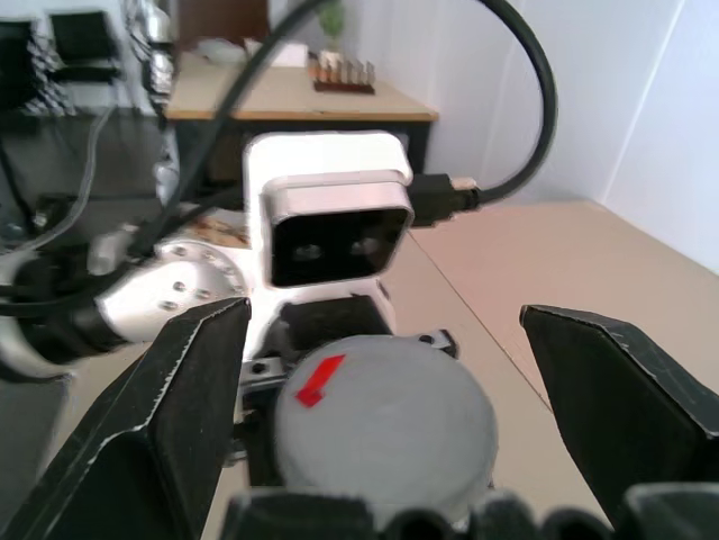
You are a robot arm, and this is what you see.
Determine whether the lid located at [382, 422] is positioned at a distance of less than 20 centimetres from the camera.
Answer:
Yes
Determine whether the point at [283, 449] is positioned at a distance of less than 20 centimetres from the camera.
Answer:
Yes
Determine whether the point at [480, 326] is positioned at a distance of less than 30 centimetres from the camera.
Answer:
No
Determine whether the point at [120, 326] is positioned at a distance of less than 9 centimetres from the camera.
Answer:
No
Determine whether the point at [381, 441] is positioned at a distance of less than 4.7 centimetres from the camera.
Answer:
No
